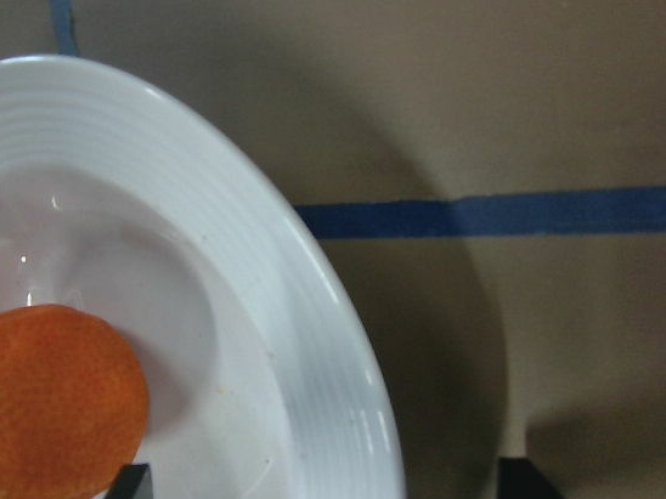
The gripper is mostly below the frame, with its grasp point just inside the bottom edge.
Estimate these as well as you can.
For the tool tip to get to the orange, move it 9 cm to the left, 2 cm up and 0 cm back.
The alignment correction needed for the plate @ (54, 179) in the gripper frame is 8 cm to the left and 9 cm up.
